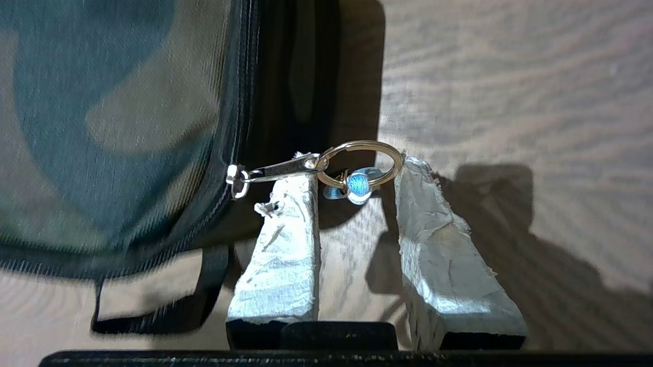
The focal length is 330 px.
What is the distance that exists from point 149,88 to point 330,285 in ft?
0.654

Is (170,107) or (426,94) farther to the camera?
(426,94)

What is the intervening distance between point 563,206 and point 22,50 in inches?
12.18

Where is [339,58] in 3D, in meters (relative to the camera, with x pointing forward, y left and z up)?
(0.266, -0.009, 0.103)

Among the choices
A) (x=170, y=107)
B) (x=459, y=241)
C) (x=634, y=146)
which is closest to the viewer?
(x=459, y=241)

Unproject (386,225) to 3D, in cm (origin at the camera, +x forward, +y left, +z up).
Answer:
(25.9, -4.6, -3.1)

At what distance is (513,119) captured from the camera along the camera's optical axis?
0.239 metres

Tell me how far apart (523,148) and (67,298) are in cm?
43.9

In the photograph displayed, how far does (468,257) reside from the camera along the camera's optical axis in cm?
8.2

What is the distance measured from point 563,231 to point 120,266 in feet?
0.877

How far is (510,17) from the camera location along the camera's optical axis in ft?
0.785

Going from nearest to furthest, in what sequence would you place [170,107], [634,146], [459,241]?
[459,241], [170,107], [634,146]

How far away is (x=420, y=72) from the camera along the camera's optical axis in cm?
25.5

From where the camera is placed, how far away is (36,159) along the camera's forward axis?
12.8cm

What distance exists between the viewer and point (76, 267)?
13.3 cm

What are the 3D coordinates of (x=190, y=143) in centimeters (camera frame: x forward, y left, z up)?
(11.9, 5.0, 1.5)

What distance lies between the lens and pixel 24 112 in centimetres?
12.7

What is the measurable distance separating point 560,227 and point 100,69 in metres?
0.281

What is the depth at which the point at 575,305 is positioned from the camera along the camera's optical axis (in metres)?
0.227

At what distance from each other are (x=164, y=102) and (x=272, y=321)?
0.297 feet

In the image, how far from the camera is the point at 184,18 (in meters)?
0.117

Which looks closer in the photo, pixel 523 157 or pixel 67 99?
pixel 67 99

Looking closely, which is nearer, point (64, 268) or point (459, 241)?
point (459, 241)
